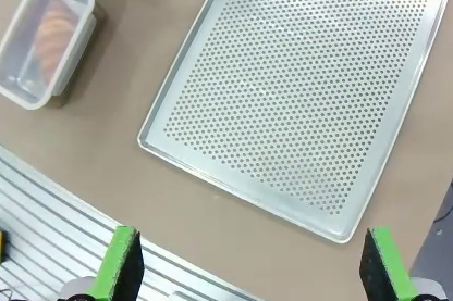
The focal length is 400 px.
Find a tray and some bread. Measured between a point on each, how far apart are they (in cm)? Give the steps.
Tray: at (283, 99), depth ≈ 51.0 cm
Bread: at (56, 28), depth ≈ 52.1 cm
Difference across the image ≈ 34.7 cm
Depth difference = 52.1 − 51.0 = 1.1 cm
Distance = √(difference across the image² + depth difference²) = √(34.7² + 1.1²) = 34.7 cm
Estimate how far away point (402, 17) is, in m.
0.506
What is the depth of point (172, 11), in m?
0.543
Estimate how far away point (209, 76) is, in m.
0.524
